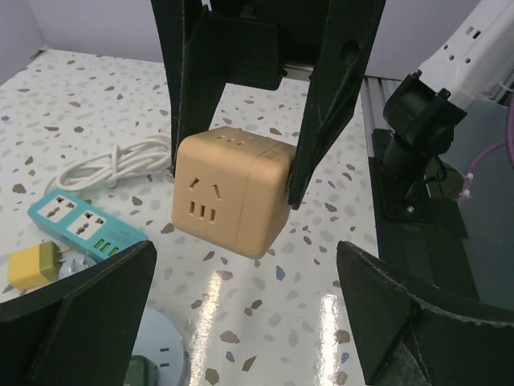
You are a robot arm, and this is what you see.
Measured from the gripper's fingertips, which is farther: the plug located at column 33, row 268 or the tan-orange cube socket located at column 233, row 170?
the plug
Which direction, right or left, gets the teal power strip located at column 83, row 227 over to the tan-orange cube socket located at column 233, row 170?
right
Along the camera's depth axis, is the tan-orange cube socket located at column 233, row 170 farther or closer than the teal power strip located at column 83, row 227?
closer
